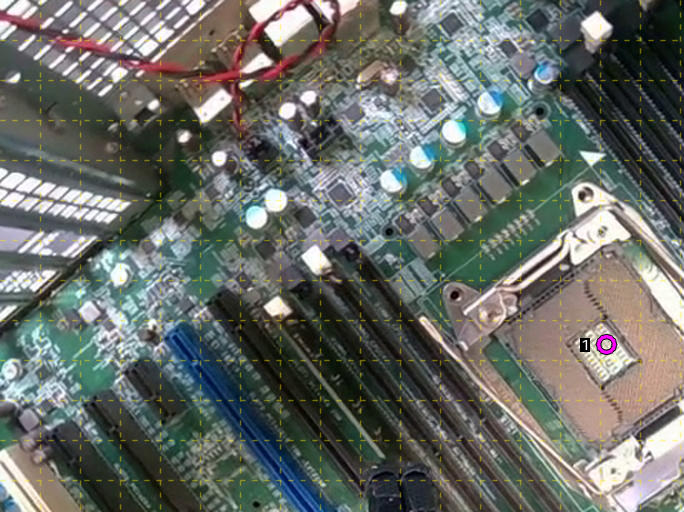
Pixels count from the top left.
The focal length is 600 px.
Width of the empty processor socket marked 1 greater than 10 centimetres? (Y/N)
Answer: N
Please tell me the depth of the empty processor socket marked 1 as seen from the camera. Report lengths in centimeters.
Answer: Depth: 20.7 centimetres.
